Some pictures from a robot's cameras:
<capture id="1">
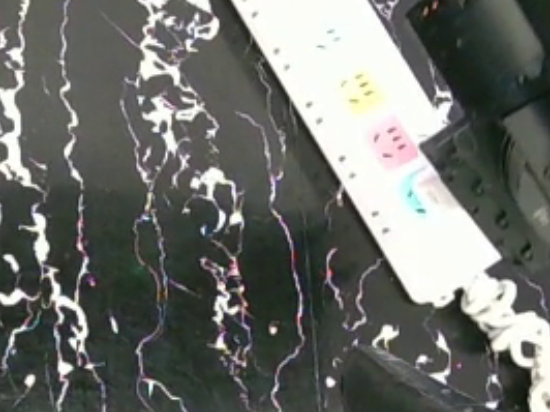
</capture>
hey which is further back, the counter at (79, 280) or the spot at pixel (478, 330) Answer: spot at pixel (478, 330)
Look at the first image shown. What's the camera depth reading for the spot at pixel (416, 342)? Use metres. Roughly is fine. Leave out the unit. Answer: 0.55
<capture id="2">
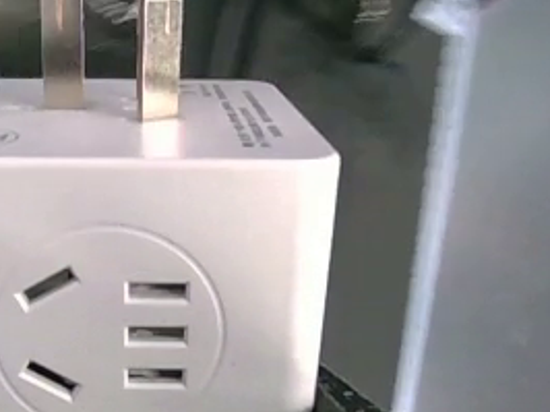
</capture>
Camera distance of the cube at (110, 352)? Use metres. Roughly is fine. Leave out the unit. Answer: 0.10
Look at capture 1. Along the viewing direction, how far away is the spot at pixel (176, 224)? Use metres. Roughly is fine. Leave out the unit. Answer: 0.50
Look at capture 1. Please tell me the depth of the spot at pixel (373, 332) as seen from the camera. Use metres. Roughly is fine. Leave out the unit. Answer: 0.54
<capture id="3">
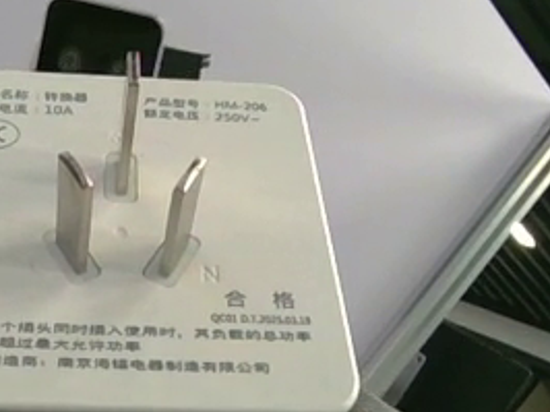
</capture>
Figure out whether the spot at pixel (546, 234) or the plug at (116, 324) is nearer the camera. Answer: plug at (116, 324)
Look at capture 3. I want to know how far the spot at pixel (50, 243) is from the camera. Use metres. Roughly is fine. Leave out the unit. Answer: 0.11
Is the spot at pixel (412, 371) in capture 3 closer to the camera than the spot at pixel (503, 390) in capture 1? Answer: No
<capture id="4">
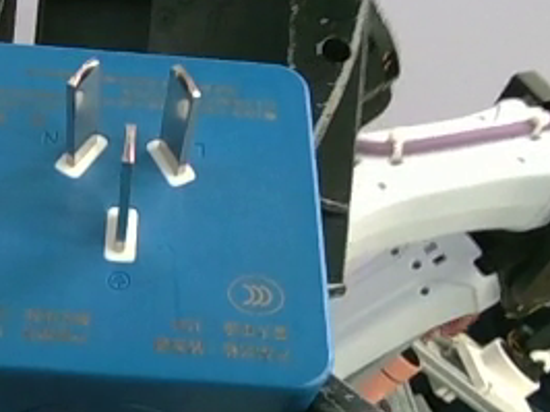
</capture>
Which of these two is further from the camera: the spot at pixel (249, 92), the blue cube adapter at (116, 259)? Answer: spot at pixel (249, 92)
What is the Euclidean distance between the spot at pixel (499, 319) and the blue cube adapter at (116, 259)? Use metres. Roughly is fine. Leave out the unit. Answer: 1.48
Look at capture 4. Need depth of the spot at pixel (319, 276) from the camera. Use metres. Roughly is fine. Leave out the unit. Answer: 0.12
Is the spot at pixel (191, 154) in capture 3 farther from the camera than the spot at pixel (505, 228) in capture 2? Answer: No
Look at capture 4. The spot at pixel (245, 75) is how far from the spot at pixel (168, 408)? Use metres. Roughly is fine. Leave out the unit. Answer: 0.06
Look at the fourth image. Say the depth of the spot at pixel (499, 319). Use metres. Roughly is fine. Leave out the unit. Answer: 1.52
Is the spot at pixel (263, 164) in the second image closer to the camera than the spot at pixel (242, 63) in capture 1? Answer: Yes
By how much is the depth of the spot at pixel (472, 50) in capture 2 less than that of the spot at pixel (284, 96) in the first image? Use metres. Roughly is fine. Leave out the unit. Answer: 0.12
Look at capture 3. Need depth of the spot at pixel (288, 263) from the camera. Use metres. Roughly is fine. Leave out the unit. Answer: 0.11
